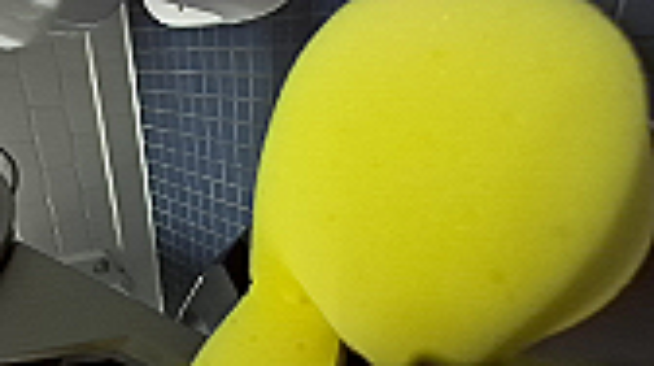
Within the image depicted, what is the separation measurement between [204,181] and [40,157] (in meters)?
0.407

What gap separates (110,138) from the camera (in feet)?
3.198

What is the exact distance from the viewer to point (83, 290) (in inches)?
8.93

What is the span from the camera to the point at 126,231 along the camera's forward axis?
3.506 ft

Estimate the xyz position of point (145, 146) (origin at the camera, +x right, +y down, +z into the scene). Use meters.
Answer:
(-0.519, -0.121, 1.025)

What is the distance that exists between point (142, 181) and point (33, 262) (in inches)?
36.34

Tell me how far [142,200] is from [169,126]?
299 millimetres

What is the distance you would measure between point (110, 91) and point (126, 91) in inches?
1.62

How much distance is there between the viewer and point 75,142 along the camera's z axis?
2.986 ft

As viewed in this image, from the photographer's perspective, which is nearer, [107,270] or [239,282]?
[239,282]

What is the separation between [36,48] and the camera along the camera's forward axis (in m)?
0.812

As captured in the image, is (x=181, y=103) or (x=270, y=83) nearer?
(x=270, y=83)

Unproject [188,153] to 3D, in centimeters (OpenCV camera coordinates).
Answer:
(-34.8, -8.7, 91.7)

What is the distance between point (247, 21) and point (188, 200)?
20.68 inches

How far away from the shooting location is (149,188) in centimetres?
108.0

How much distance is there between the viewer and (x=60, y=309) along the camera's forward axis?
0.691 feet

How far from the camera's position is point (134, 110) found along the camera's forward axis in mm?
1008

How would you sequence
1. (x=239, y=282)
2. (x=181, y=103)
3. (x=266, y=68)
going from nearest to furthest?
1. (x=239, y=282)
2. (x=266, y=68)
3. (x=181, y=103)

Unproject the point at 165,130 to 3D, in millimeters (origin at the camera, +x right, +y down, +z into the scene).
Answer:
(-427, -156, 952)

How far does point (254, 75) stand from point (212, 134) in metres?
0.212

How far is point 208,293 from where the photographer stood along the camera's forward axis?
510 millimetres

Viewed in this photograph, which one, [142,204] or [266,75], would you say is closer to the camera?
[266,75]

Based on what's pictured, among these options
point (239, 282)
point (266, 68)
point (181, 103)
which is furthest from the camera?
point (181, 103)
